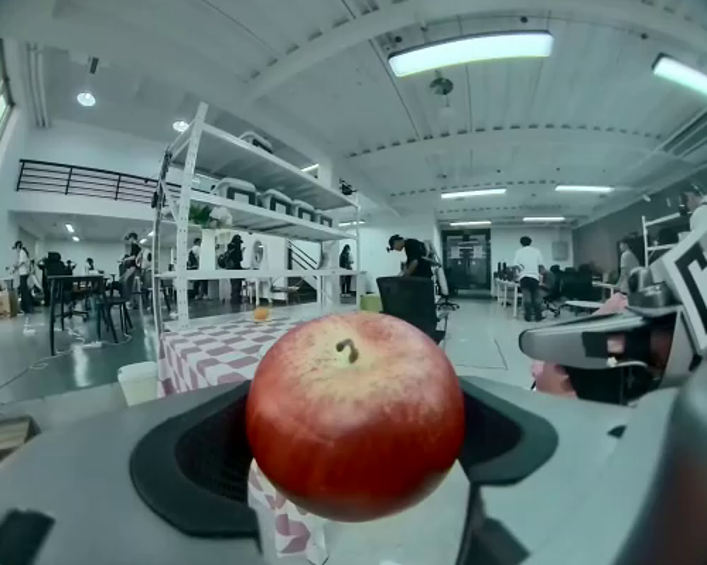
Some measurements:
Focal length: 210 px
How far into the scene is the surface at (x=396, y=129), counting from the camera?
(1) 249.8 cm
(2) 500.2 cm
(1) 249.8 cm
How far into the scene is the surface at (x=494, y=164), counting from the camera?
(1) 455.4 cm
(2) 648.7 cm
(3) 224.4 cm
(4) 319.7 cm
(4) 319.7 cm
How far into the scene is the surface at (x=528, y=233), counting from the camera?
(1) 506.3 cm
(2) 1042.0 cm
(1) 506.3 cm
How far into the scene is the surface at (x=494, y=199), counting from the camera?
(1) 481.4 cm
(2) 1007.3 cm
(1) 481.4 cm
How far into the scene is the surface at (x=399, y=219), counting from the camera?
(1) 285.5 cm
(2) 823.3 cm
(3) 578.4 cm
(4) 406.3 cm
(3) 578.4 cm
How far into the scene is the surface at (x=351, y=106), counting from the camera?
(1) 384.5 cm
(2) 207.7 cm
(2) 207.7 cm
